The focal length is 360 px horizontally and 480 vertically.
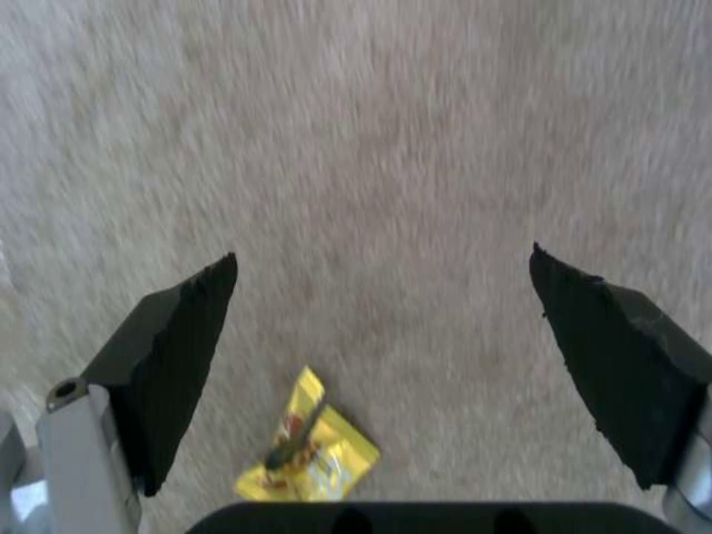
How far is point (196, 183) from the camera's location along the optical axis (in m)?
0.21

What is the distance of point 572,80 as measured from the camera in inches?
5.99

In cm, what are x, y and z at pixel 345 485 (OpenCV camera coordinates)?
(-0.9, 9.8, 21.2)

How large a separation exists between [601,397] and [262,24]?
0.589 ft

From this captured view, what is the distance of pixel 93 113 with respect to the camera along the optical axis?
0.21 meters

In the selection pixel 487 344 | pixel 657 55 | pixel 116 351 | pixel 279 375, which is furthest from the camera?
pixel 279 375

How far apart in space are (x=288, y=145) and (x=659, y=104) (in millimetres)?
165

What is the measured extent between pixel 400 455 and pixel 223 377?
11.9cm

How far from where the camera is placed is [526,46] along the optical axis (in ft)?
0.50

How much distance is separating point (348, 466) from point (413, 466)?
0.04m

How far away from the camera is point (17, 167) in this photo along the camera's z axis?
0.773 ft

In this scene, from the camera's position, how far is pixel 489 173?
0.17 metres

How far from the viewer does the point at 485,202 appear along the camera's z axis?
0.567ft

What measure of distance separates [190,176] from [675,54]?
23.2 cm

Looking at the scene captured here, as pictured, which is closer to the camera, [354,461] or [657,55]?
[657,55]

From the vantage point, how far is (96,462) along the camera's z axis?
5.9 centimetres

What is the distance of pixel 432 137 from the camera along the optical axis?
0.17m

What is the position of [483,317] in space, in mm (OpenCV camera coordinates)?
(64, 20, 186)

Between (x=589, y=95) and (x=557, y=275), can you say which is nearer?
(x=557, y=275)

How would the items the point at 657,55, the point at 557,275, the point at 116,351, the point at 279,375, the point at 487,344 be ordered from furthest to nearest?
1. the point at 279,375
2. the point at 487,344
3. the point at 657,55
4. the point at 557,275
5. the point at 116,351

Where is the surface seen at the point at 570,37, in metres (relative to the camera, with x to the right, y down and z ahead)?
(0.087, -0.071, 0.149)

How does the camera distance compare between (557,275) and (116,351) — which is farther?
(557,275)

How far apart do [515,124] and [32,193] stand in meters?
0.30
